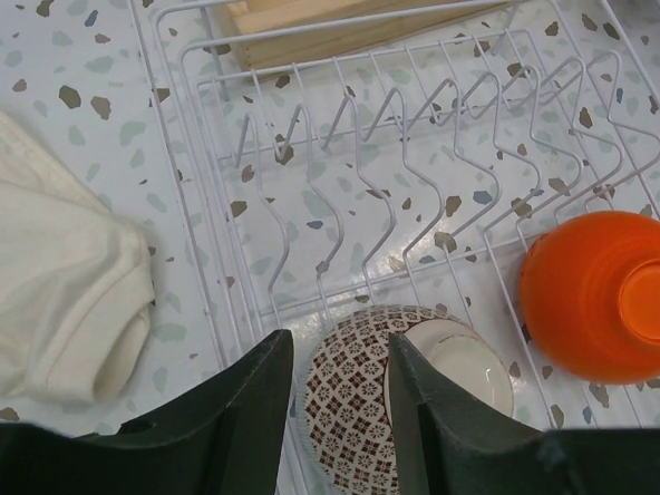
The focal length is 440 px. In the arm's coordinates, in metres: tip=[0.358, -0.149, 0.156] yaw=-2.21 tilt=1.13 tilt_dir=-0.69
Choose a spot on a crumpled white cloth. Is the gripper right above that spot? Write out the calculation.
Crumpled white cloth: at (67, 284)
Where the gripper would land: (330, 360)
Offset right in the image ≈ -0.149 m
Offset up in the image ≈ 0.043 m
Image right, in the arm's axes = (cos(yaw), sin(yaw)) = (cos(-2.21), sin(-2.21)) = (-0.597, -0.803)
Image up, in the arm's axes = (-sin(yaw), cos(yaw)) = (0.803, -0.597)
Move = offset right × image right + offset up × image up = -0.149 × (-0.597, -0.803) + 0.043 × (0.803, -0.597) = (0.123, 0.094) m
New position = tip + move = (0.358, -0.149) + (0.123, 0.094) = (0.481, -0.055) m
Distance to move = √(0.123² + 0.094²) = 0.155 m
Lined up (within 0.02 m)? 0.155 ≥ 0.02, so no
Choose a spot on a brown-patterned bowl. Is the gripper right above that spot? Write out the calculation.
Brown-patterned bowl: at (357, 414)
Where the gripper would land: (330, 360)
Offset right in the image ≈ 0.011 m
Offset up in the image ≈ -0.025 m
Image right, in the arm's axes = (cos(yaw), sin(yaw)) = (cos(-2.21), sin(-2.21)) = (-0.597, -0.803)
Image up, in the arm's axes = (-sin(yaw), cos(yaw)) = (0.803, -0.597)
Move = offset right × image right + offset up × image up = 0.011 × (-0.597, -0.803) + (-0.025) × (0.803, -0.597) = (-0.027, 0.006) m
New position = tip + move = (0.358, -0.149) + (-0.027, 0.006) = (0.331, -0.143) m
Distance to move = √((-0.027)² + 0.006²) = 0.028 m
Lined up (within 0.02 m)? 0.028 ≥ 0.02, so no
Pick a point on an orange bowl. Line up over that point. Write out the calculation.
Orange bowl: at (615, 294)
Where the gripper would land: (330, 360)
Offset right in the image ≈ 0.152 m
Offset up in the image ≈ 0.035 m
Image right, in the arm's axes = (cos(yaw), sin(yaw)) = (cos(-2.21), sin(-2.21)) = (-0.597, -0.803)
Image up, in the arm's axes = (-sin(yaw), cos(yaw)) = (0.803, -0.597)
Move = offset right × image right + offset up × image up = 0.152 × (-0.597, -0.803) + 0.035 × (0.803, -0.597) = (-0.063, -0.143) m
New position = tip + move = (0.358, -0.149) + (-0.063, -0.143) = (0.295, -0.292) m
Distance to move = √((-0.063)² + (-0.143)²) = 0.156 m
Already lined up (within 0.02 m)? 0.156 ≥ 0.02, so no
